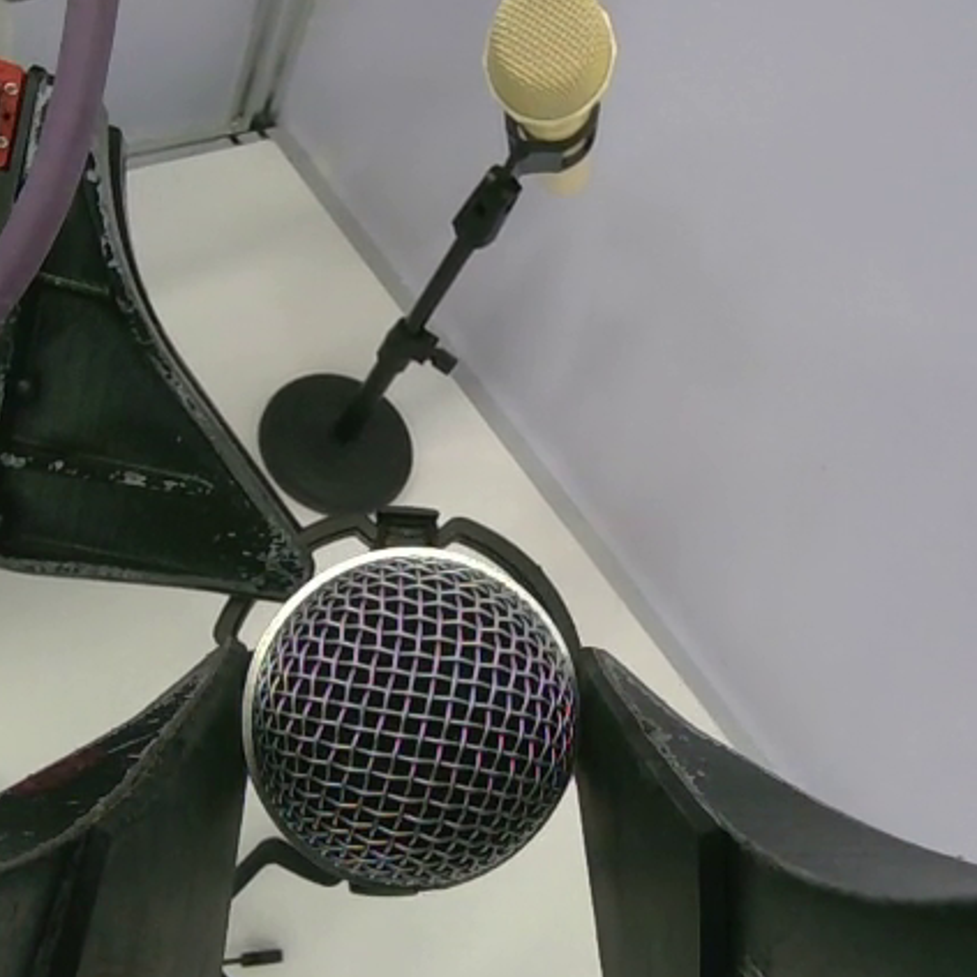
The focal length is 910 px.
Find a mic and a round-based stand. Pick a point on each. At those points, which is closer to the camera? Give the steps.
Mic: pixel (550, 40), depth ~ 31.9 cm
Round-based stand: pixel (331, 476), depth ~ 63.5 cm
Depths: 31.9 < 63.5
Closer to the camera: mic
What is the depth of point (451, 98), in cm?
66.8
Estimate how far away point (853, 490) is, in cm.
58.0
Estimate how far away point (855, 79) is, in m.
0.48
